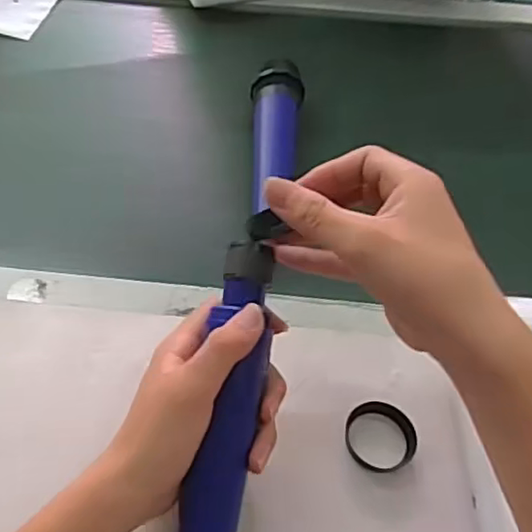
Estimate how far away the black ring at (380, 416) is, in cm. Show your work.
Endpoints: (344, 437), (417, 437)
Actual size ~ 4.6 cm
Apparent size = 417 - 344 = 73 px
Focal length ~ 630 px
Depth = focal length * actual size / apparent size = 630 * 4.6 / 73 = 39.7 cm
